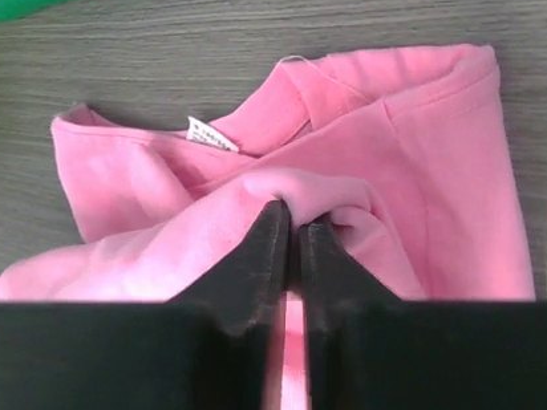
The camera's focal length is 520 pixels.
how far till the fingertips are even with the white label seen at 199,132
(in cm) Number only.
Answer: 8
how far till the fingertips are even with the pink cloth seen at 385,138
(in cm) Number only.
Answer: 5
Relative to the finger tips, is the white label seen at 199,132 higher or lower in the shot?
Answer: higher
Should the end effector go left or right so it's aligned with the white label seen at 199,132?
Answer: left
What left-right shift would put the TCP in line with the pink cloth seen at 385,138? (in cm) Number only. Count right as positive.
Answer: 3
